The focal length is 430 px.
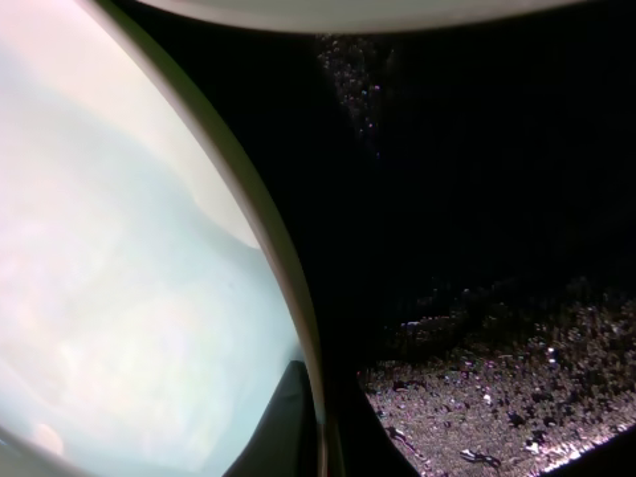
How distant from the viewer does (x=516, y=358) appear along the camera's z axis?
0.264ft

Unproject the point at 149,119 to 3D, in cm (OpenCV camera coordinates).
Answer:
(-3.2, -2.3, 8.1)

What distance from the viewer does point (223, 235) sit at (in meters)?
0.086

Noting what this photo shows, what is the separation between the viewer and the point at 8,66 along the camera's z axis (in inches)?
3.40

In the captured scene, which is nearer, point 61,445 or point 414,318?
point 414,318

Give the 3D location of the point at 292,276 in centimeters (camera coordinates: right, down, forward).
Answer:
(-0.5, 0.7, 8.3)

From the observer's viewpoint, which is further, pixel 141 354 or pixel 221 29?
pixel 141 354

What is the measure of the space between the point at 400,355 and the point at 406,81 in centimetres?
5.6

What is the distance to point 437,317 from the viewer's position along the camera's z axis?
8.6 centimetres

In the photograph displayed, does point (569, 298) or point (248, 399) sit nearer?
point (569, 298)

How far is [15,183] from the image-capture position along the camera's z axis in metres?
0.100

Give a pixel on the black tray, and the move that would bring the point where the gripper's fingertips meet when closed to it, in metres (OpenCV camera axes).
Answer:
(524,199), offset (0.036, -0.041, -0.024)

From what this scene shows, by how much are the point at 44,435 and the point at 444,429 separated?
12.6 cm

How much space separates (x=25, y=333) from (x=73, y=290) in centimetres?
2.9

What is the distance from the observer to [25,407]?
5.29 inches

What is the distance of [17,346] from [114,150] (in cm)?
7.9

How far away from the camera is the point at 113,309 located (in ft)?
0.348

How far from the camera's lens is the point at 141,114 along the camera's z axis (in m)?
0.081
